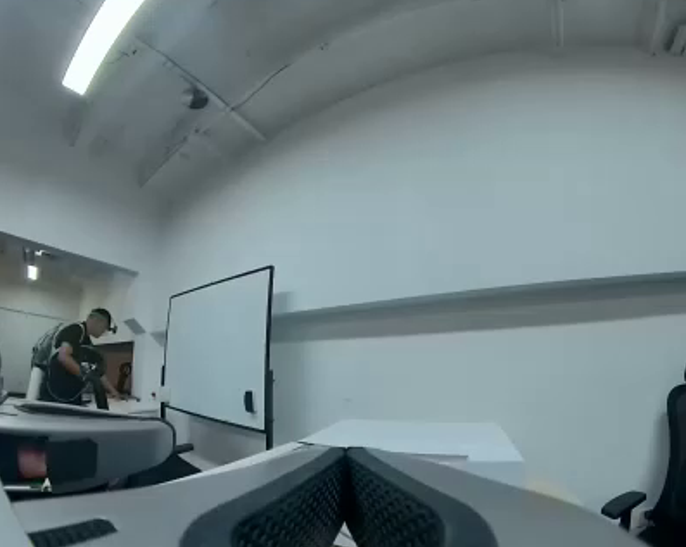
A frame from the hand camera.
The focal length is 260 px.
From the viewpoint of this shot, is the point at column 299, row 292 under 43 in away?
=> no
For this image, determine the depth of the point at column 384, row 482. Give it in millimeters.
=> That's 67 mm.
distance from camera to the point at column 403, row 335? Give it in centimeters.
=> It's roughly 122.7 cm from the lens.
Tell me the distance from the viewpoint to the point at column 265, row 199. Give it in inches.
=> Estimated at 77.4 in.
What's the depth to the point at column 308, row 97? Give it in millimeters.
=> Somewhere near 1940 mm.
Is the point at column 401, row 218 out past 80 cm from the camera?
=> yes
